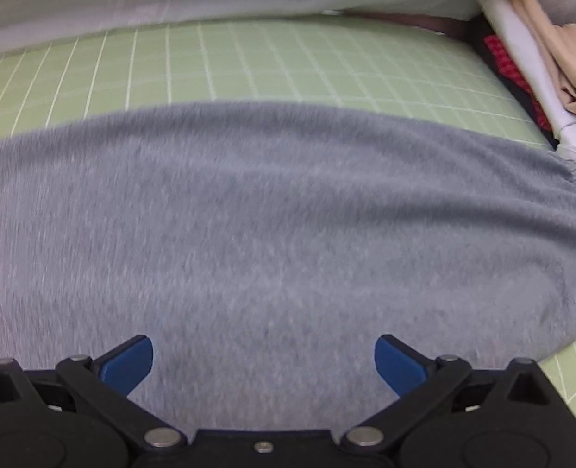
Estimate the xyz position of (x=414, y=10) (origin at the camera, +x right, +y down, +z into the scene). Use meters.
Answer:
(0.209, -0.360, 0.441)

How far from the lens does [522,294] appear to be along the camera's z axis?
0.674ft

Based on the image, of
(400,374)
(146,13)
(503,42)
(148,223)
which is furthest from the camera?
(503,42)

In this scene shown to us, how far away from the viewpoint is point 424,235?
227 millimetres

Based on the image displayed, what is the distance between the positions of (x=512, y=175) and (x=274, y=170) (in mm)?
236

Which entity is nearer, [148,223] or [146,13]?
[148,223]

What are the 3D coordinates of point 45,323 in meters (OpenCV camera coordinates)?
(-0.138, 0.050, 0.155)

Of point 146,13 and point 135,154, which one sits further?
point 146,13

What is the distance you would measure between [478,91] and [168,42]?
1.360ft

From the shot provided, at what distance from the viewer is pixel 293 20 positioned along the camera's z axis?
0.401m

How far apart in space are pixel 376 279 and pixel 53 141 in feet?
0.864

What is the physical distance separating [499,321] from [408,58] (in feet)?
1.208

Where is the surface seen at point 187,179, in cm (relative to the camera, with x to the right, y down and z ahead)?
(-6.6, -3.7, 22.1)

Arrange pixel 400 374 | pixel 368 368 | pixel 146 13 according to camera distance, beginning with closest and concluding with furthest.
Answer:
pixel 400 374
pixel 368 368
pixel 146 13

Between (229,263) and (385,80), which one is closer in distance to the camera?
(229,263)

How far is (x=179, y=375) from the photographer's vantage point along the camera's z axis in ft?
0.517

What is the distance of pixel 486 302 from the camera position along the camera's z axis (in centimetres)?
19.7

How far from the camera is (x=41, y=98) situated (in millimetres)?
255

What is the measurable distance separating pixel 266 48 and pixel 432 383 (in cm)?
37.2

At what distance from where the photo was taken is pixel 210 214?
210mm

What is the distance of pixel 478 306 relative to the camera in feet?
0.631

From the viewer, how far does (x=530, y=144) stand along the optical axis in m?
0.370

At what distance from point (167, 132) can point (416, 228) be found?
194mm
